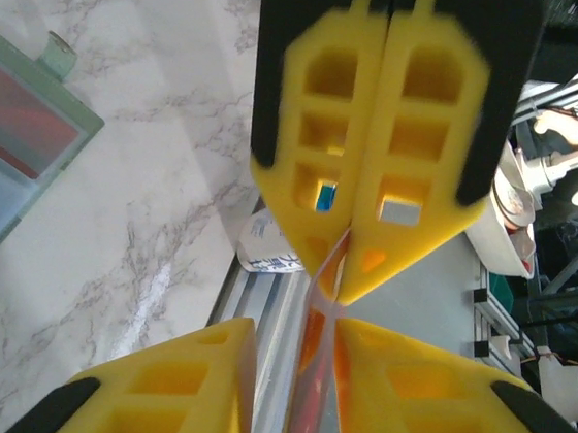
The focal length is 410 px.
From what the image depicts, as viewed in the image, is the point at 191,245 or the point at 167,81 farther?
the point at 167,81

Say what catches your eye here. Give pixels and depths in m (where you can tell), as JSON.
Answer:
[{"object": "red rectangle", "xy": [4, 97], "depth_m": 0.267}, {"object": "card", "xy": [319, 380]}]

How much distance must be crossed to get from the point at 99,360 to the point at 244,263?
0.482ft

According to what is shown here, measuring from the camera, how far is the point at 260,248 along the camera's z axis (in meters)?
0.358

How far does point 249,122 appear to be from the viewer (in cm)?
44.9

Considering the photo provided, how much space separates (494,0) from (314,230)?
0.055 metres

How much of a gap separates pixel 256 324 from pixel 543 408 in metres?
0.339

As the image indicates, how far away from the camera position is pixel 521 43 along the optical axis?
2.76 inches

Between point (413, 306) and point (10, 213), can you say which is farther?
point (413, 306)

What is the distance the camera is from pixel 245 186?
1.371 feet

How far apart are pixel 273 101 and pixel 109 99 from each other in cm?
29.5

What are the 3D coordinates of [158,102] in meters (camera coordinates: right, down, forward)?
(-0.119, -0.104, 0.367)

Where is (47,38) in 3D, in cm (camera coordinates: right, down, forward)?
(-18.5, -13.6, 30.7)

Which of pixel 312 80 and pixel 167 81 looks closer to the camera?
pixel 312 80

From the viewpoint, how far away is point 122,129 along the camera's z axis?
1.091ft

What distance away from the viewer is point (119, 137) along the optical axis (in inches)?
12.94

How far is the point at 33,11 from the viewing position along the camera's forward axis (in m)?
0.305

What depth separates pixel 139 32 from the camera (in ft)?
1.224
